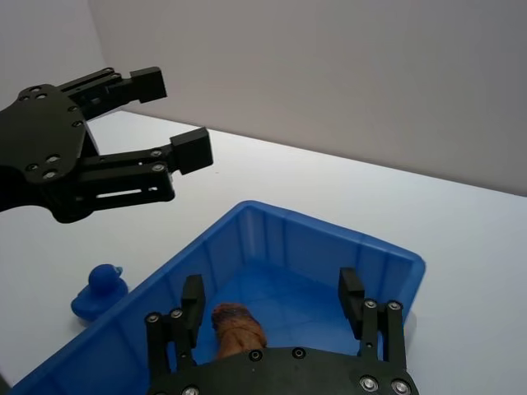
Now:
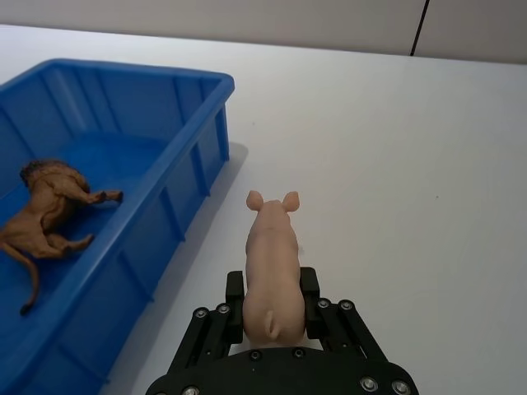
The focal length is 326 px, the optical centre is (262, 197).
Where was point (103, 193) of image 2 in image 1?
hidden
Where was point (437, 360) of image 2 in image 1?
out of view
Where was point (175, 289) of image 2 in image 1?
out of view
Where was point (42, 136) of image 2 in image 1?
[225, 267]
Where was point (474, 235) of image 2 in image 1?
out of view
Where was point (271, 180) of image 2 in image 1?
[449, 372]
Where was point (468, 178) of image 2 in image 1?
out of view
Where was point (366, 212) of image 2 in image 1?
out of view
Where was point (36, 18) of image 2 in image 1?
[215, 123]
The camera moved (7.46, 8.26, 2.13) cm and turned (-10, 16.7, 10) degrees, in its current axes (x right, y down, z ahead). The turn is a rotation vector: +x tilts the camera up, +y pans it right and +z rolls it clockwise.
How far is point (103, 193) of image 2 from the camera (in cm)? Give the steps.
Match in image 1: hidden, so can't triangulate
Depth by eye ≈ 24.0 cm
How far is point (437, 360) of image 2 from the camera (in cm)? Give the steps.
Match in image 1: out of view, so can't triangulate
Depth by eye ≈ 17.6 cm
